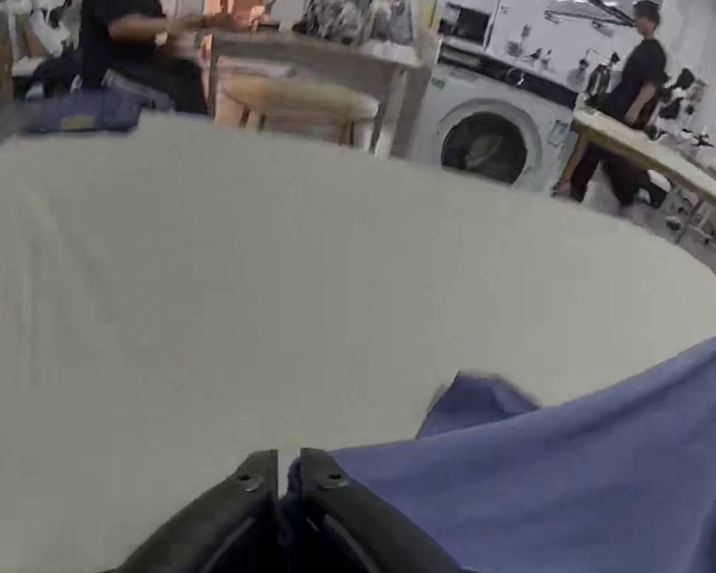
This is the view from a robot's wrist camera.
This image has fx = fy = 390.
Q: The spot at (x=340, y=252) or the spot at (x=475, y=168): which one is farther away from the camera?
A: spot at (x=475, y=168)
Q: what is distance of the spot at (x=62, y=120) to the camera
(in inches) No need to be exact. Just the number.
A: 26
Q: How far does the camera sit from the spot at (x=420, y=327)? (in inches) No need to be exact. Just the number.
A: 20
